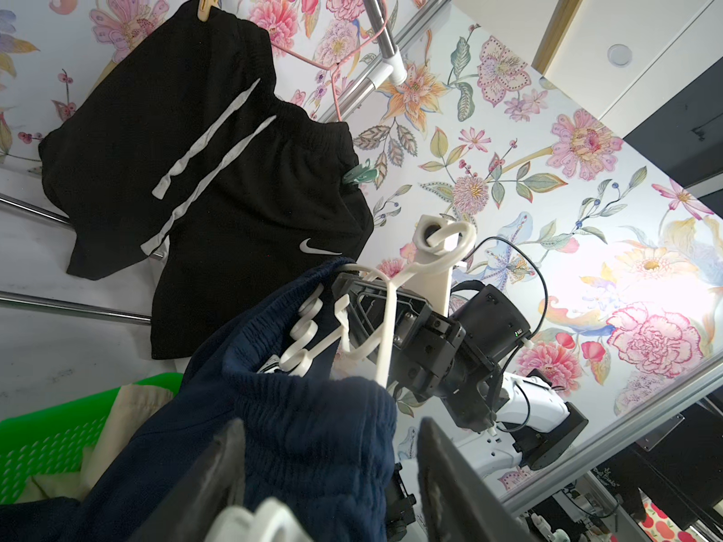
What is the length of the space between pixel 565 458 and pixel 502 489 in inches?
6.29

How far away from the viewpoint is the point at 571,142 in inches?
31.66

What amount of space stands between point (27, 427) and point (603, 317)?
3.207 feet

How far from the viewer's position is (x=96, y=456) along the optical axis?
23.5 cm

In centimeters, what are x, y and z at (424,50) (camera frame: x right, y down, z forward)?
(18.1, -60.8, 90.4)

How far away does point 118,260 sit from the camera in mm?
413

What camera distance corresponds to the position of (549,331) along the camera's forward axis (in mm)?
786

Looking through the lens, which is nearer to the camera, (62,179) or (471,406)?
(471,406)

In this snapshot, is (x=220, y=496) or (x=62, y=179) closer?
(x=220, y=496)

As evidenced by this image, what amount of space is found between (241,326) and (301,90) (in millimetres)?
765

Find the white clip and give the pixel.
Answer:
(260, 521)

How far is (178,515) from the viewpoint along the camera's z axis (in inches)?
2.31

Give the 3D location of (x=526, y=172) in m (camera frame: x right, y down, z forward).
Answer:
(0.417, -0.238, 0.822)

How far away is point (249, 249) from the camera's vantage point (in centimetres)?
43.9

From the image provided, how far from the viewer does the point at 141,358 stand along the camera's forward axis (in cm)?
42.1

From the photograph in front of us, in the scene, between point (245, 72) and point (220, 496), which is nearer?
point (220, 496)

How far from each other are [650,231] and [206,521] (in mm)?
983

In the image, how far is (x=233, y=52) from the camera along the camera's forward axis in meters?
0.39
